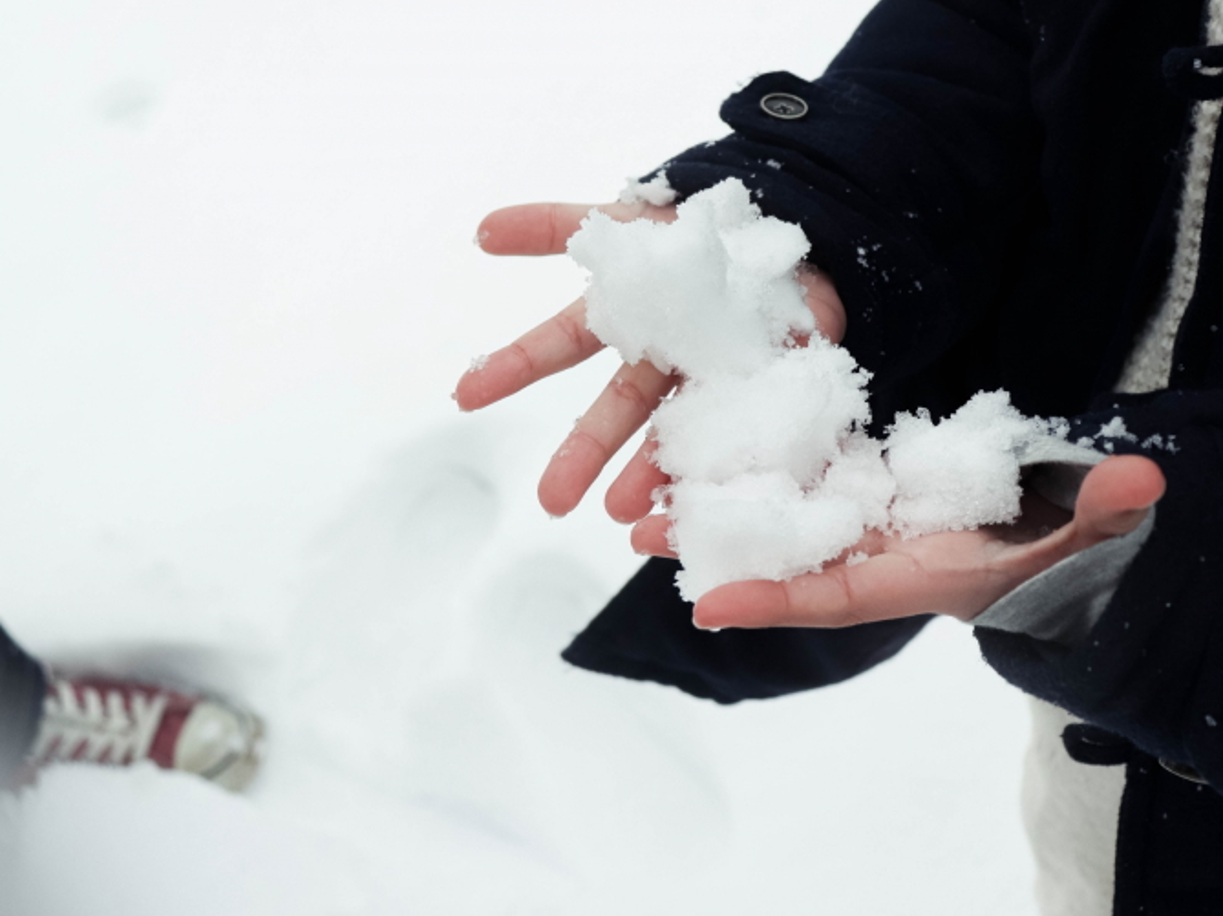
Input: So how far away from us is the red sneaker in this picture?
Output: 1084 mm
